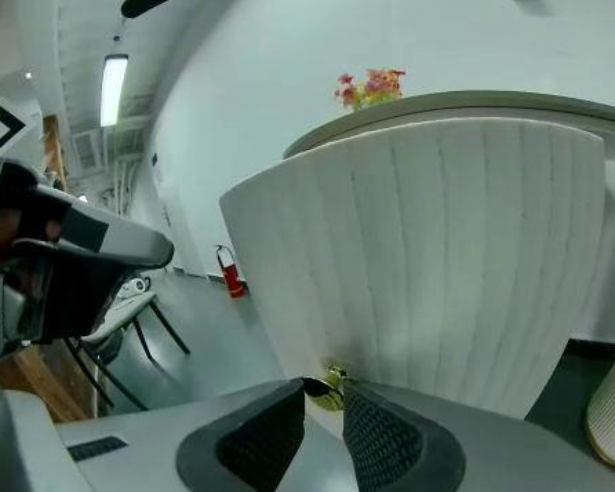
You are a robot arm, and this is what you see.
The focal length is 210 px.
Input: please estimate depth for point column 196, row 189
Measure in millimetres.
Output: 1962 mm
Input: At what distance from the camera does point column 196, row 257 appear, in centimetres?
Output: 262 cm
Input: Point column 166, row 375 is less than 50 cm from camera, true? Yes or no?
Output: no
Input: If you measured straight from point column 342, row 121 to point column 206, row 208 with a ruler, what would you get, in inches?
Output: 80 in
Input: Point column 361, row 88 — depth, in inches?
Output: 16 in
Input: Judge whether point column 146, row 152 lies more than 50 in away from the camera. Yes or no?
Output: yes
